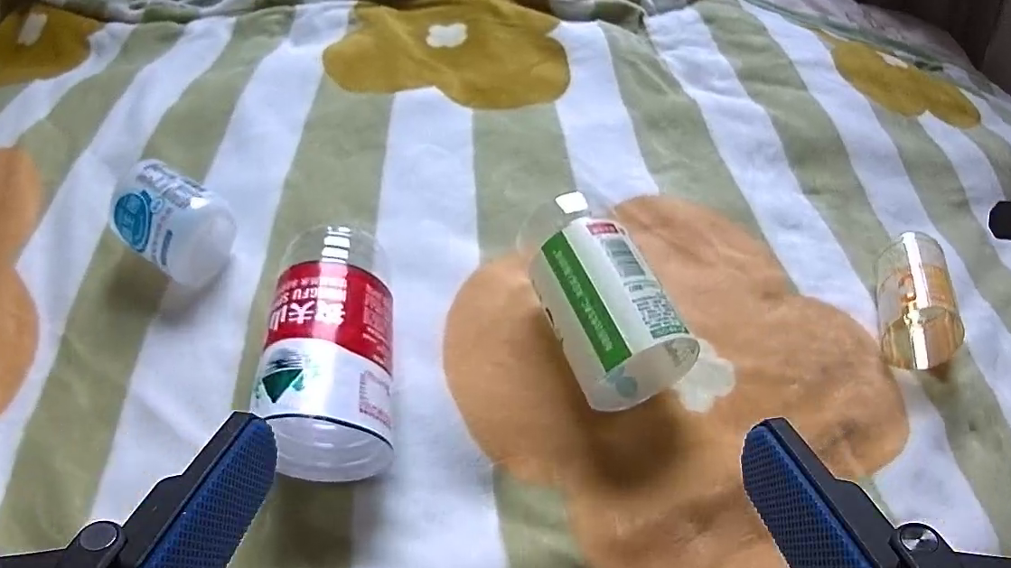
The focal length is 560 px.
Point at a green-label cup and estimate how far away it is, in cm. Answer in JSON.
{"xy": [609, 309], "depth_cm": 26.1}
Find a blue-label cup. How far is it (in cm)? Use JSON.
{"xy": [171, 221], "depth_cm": 28.8}
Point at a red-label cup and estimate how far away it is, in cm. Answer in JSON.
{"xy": [330, 353], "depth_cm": 22.7}
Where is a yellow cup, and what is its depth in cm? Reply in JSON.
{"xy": [917, 302], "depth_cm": 28.7}
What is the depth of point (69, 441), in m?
0.23
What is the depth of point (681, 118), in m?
0.48
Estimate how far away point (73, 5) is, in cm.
48.6
